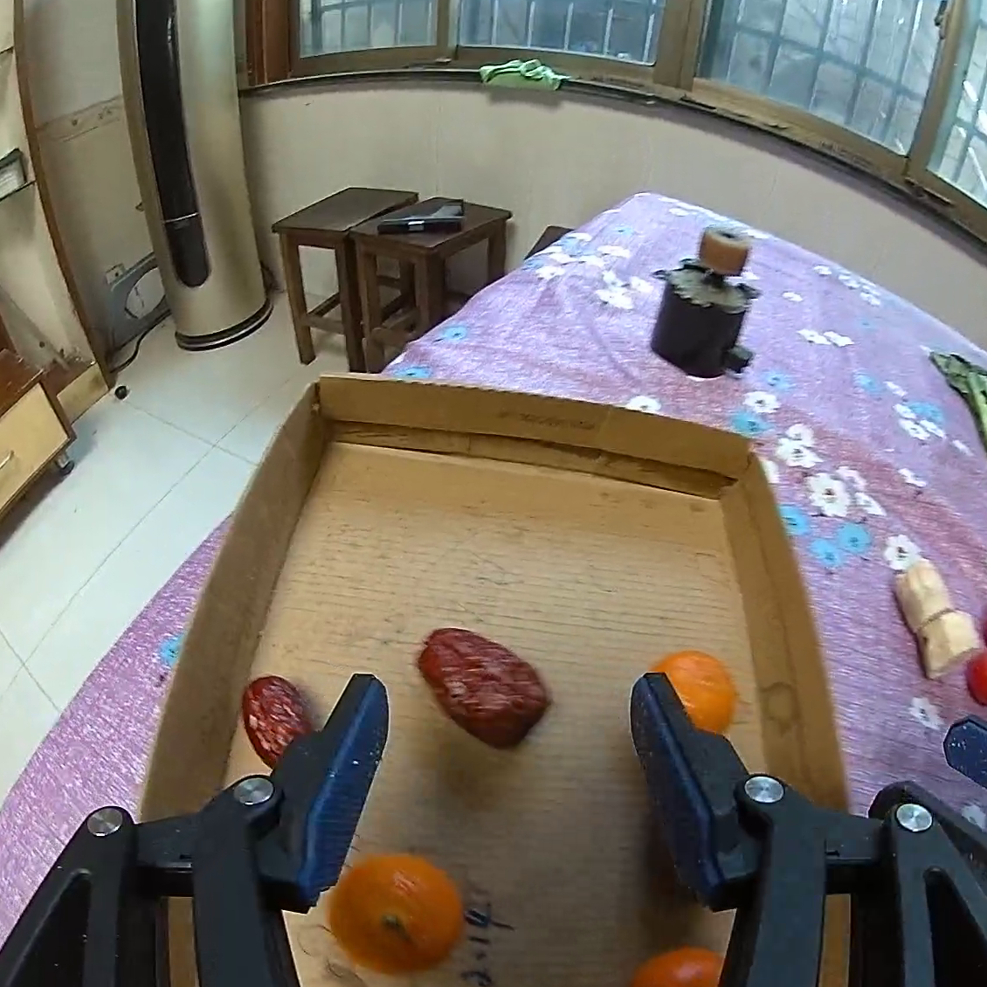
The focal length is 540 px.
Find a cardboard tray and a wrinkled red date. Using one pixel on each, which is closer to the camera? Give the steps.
Cardboard tray: at (595, 538), depth ≈ 22.7 cm
Wrinkled red date: at (483, 684), depth ≈ 15.6 cm
Depths: 15.6 < 22.7
Answer: wrinkled red date
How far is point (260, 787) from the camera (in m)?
0.08
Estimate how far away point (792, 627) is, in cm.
18.4
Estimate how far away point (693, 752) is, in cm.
8.8
